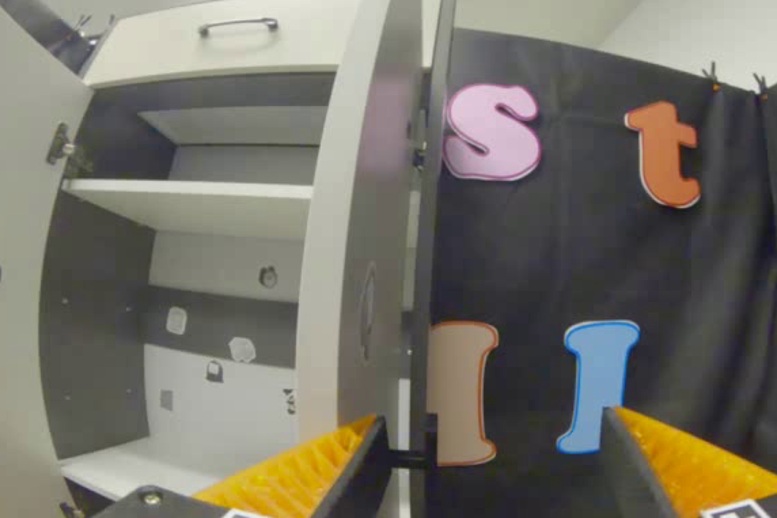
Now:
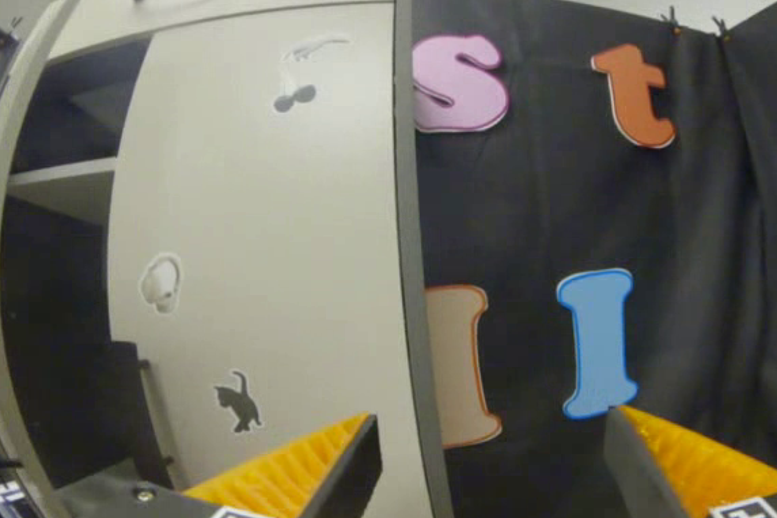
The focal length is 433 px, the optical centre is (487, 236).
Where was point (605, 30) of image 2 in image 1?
[643, 85]
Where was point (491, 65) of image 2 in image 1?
[527, 117]
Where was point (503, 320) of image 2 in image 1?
[510, 358]
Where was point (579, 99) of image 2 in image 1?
[609, 155]
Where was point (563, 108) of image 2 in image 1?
[592, 162]
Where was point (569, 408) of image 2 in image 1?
[563, 443]
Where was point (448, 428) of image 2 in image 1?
[445, 450]
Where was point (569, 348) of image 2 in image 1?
[570, 390]
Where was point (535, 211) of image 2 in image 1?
[554, 259]
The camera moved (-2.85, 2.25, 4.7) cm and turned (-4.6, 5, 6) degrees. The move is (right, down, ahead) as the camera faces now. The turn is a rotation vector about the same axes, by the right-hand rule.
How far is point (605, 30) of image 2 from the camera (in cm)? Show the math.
In image 1: (643, 85)
Lens distortion: too large to triangulate
Depth by eye ~ 83.5 cm
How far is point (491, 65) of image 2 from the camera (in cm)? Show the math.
In image 1: (527, 117)
Lens distortion: too large to triangulate
Depth by eye ~ 74.2 cm
